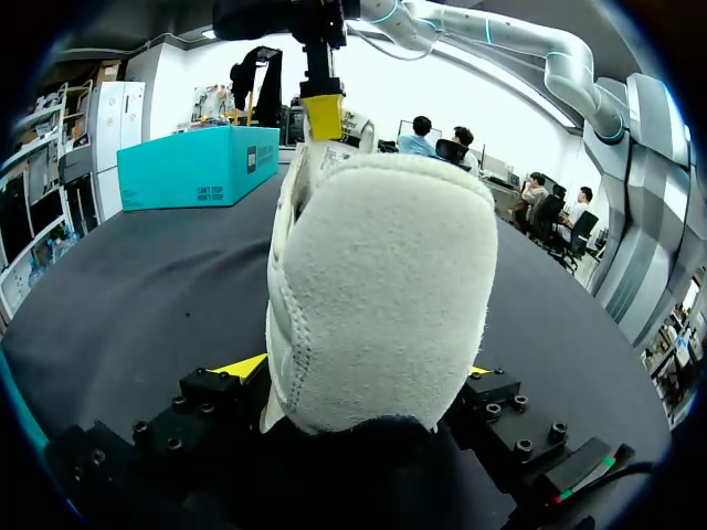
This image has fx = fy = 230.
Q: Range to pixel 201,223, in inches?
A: 11.2 inches
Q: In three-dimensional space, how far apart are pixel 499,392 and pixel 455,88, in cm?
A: 376.4 centimetres
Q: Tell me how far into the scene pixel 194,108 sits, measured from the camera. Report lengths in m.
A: 2.171 metres
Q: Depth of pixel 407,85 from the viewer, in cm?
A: 233.1 centimetres
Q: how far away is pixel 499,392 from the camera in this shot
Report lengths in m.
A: 0.060 metres
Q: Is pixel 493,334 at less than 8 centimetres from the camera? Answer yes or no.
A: no
